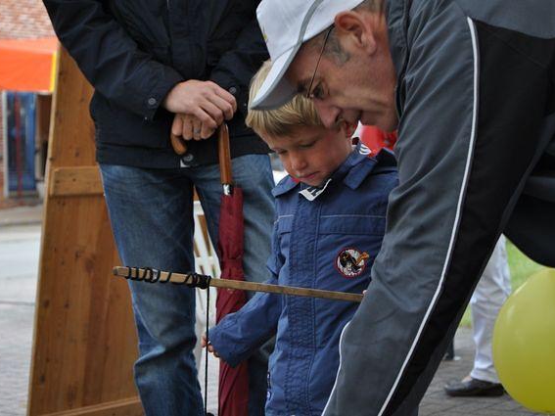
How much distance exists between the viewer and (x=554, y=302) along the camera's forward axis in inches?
143

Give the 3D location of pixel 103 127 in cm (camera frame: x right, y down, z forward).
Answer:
(-58, -27, 373)

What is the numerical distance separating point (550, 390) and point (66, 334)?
2.00 metres

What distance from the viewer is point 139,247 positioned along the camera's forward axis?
370cm

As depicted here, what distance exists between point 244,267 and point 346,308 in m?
0.76

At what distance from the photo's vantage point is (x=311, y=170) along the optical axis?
10.3ft

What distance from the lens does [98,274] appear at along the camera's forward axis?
15.5 feet

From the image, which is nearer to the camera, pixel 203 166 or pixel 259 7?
pixel 259 7

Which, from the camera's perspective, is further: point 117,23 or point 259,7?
point 117,23

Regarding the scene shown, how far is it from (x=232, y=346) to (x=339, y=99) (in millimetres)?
1234

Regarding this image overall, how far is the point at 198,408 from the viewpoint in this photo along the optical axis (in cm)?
381

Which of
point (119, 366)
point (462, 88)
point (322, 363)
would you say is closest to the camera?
point (462, 88)

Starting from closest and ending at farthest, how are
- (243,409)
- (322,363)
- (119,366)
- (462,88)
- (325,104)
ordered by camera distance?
(462,88)
(325,104)
(322,363)
(243,409)
(119,366)

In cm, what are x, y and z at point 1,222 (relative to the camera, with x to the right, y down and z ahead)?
(-515, 27, 2084)

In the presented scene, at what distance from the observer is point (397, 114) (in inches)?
83.7

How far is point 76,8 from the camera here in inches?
144

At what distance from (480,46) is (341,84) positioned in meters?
0.46

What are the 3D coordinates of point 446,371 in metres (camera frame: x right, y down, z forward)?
(0.93, 0.90, 6.17)

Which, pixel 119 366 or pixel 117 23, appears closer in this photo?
pixel 117 23

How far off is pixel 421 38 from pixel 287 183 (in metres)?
1.44

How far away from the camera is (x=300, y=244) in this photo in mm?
3091

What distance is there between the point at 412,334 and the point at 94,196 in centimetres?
298

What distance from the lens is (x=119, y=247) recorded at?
3.77m
